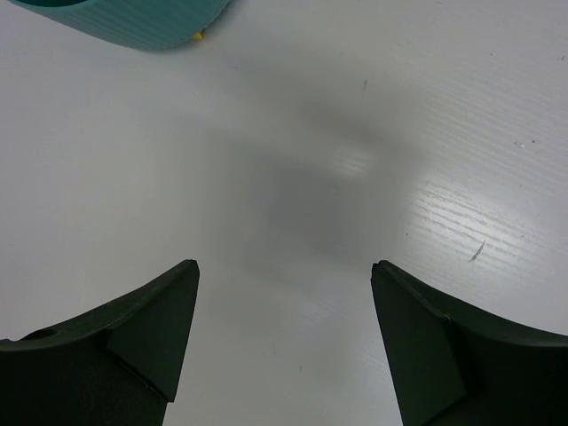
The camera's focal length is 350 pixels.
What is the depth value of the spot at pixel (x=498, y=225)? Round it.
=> around 9 in
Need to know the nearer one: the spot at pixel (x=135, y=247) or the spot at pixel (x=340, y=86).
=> the spot at pixel (x=340, y=86)
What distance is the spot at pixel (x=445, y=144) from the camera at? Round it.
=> around 9 in
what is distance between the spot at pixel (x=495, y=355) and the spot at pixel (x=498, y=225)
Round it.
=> around 7 in
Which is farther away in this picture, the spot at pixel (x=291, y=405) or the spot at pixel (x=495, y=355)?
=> the spot at pixel (x=291, y=405)
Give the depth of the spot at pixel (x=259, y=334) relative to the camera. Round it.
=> around 11 in
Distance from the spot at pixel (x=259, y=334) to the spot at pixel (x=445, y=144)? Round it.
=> around 8 in
